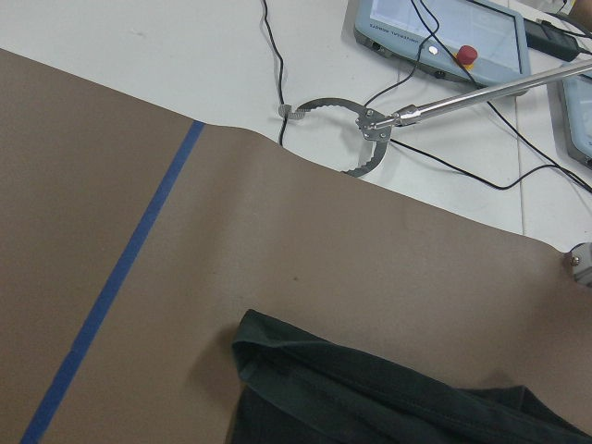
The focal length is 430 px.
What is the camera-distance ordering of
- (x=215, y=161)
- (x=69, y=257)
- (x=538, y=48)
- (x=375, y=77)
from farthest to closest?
(x=538, y=48) > (x=375, y=77) > (x=215, y=161) > (x=69, y=257)

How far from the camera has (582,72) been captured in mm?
664

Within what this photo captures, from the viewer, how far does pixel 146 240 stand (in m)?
0.32

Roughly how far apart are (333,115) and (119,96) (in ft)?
0.97

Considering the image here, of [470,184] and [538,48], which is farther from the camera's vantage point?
[538,48]

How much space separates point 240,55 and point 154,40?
0.12m

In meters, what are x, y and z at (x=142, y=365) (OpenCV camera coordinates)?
(-0.098, 0.090, 0.274)

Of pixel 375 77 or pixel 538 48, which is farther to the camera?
pixel 538 48

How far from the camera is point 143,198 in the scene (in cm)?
33.2

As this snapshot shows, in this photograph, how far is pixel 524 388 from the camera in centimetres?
32.6

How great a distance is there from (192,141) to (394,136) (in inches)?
12.72

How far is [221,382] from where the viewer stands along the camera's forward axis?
28.1cm

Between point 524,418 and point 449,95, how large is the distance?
1.638 ft

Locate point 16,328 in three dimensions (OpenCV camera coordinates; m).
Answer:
(-0.175, 0.065, 0.267)

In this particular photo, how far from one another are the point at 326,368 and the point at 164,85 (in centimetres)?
41.5

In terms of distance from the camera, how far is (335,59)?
641 millimetres

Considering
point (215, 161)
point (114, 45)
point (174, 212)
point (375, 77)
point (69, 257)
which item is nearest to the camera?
point (69, 257)

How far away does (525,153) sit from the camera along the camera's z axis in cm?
64.6

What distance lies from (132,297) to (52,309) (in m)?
0.05

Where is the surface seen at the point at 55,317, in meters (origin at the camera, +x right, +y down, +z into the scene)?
(-0.154, 0.060, 0.275)

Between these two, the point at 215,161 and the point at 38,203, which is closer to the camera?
the point at 38,203

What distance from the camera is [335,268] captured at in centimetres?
34.4

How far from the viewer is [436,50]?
2.177 ft
